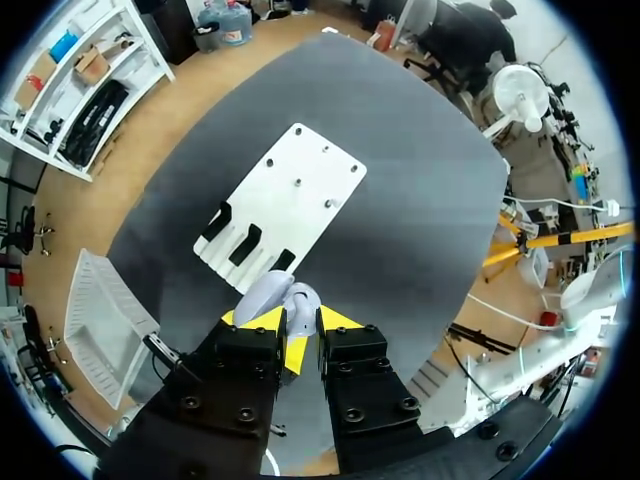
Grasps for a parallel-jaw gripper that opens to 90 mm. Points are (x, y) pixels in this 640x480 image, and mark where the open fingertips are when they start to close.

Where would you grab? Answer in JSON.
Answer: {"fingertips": [[238, 238], [259, 255]]}

